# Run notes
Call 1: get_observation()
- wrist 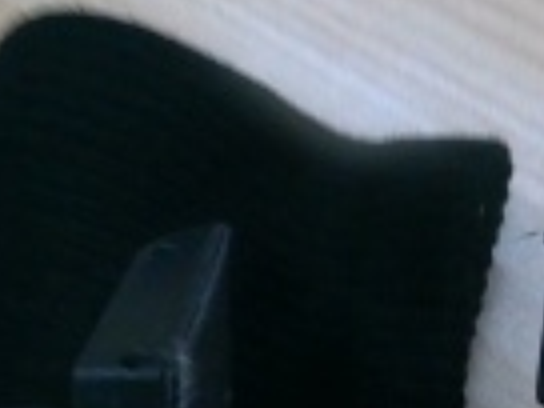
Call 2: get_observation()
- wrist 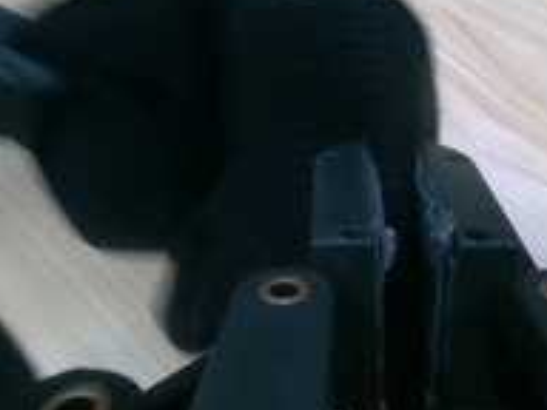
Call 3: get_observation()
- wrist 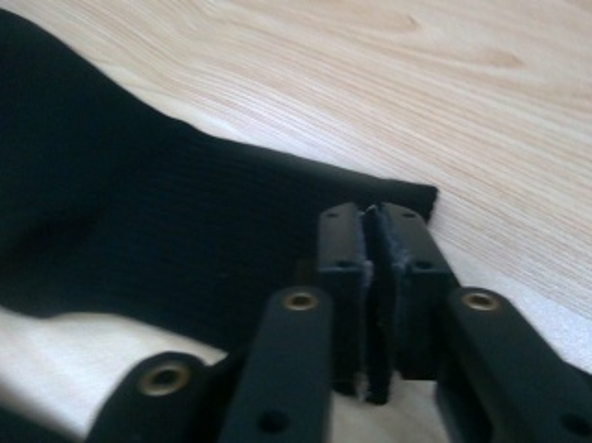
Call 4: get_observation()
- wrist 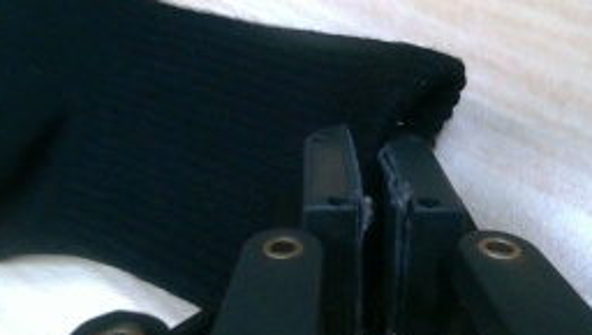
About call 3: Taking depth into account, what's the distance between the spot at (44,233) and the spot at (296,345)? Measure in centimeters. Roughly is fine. 11 cm
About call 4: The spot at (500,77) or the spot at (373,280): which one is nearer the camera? The spot at (373,280)
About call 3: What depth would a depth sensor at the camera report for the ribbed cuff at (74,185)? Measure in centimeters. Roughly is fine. 15 cm
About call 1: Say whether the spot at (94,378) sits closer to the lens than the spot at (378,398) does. Yep
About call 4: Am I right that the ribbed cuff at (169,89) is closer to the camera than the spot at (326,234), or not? Nope
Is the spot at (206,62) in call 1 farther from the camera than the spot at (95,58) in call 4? Nope
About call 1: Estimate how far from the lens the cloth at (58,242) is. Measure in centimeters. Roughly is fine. 12 cm
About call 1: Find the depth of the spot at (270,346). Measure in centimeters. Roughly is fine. 11 cm
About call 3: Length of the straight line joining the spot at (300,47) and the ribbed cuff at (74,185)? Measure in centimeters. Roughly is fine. 11 cm
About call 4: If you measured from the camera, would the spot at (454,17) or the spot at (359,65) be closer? The spot at (359,65)
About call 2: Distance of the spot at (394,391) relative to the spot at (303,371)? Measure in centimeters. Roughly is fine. 3 cm
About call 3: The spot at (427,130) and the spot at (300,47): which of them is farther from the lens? The spot at (300,47)
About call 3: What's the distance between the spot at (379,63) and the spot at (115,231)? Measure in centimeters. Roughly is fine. 13 cm
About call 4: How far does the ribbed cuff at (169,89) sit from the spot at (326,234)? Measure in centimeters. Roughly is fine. 9 cm
